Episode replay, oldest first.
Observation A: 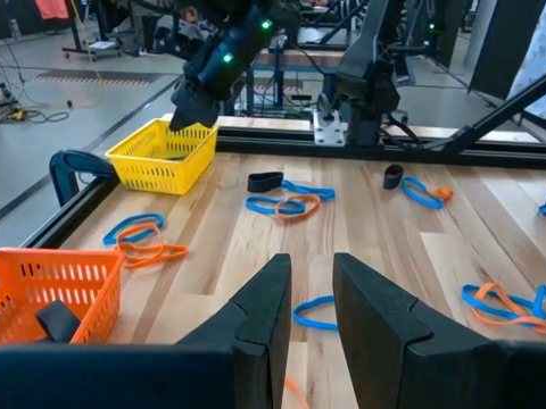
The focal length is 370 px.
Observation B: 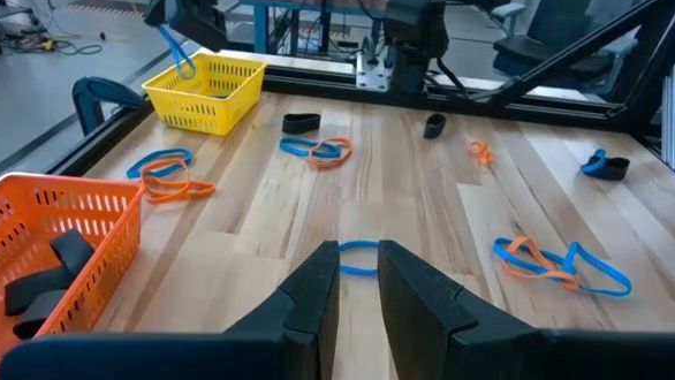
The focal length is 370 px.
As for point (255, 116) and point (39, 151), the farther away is point (39, 151).
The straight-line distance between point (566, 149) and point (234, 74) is 0.50 m.
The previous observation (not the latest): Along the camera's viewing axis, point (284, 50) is 1.54 m out.
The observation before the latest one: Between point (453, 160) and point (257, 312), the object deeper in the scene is point (453, 160).
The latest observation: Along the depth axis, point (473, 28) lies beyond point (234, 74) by 3.60 m.
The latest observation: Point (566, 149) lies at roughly 0.54 m from the camera.
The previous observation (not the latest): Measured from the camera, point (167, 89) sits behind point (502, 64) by 0.75 m.
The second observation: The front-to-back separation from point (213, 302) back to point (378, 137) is 0.24 m.
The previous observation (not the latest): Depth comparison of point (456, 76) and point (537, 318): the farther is point (456, 76).
